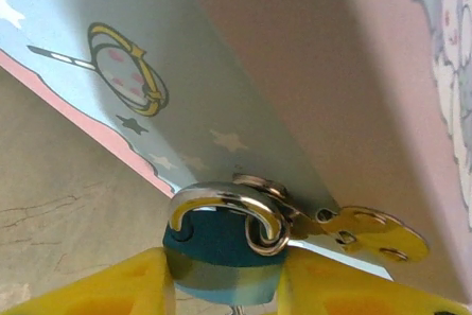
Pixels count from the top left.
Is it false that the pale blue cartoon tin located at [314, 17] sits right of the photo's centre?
no
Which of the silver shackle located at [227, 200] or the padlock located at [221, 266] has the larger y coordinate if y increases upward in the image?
the silver shackle
